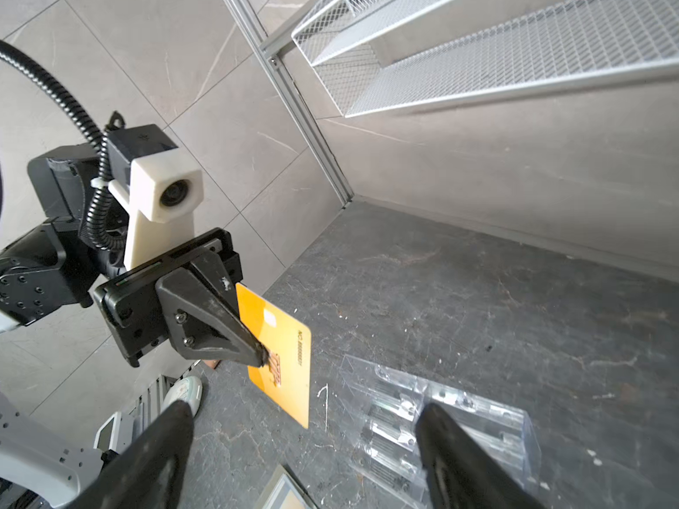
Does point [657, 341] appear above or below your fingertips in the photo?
above
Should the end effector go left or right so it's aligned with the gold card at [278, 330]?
left
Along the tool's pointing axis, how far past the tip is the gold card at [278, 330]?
approx. 53 mm
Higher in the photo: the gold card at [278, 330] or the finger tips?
the gold card at [278, 330]
